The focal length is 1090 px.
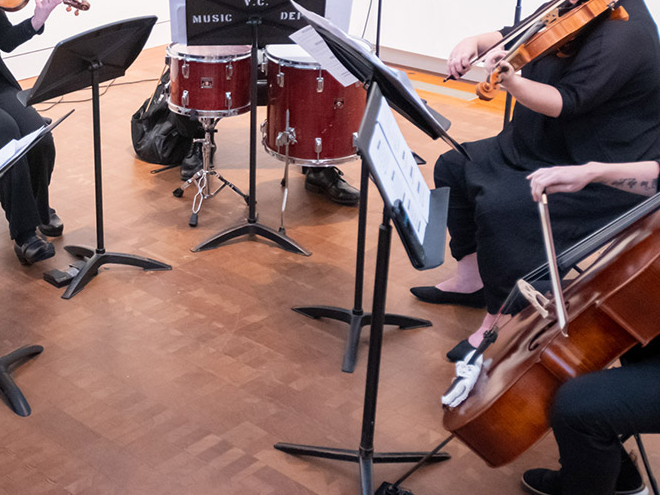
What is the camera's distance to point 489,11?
675 centimetres

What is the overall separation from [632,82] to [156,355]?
1.81 metres

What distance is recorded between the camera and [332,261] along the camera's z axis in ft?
15.2

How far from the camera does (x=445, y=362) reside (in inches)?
156

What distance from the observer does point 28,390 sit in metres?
3.57

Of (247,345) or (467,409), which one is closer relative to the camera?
(467,409)

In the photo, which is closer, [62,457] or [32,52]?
[62,457]

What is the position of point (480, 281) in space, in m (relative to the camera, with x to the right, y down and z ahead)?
(0.55, 0.13, 4.35)

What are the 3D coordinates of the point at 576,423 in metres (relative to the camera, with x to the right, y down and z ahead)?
(0.57, 0.42, 2.81)

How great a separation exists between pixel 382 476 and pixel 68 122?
352 cm

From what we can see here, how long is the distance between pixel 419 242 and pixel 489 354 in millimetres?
517

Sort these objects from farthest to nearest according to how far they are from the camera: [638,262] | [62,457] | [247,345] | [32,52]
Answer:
[32,52], [247,345], [62,457], [638,262]

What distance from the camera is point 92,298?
166 inches

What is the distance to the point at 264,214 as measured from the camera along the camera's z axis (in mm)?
5077

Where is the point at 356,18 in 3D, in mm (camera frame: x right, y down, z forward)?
(163, -1529, 7354)

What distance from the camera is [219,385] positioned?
368 cm

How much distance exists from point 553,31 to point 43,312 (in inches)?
81.8

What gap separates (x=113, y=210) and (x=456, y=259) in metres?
1.63

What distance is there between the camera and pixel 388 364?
3936mm

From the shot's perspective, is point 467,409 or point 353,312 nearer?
point 467,409

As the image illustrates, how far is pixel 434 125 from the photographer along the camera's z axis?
287cm

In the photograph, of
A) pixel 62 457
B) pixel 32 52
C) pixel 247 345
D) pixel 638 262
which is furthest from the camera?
pixel 32 52

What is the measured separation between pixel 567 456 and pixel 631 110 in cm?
133
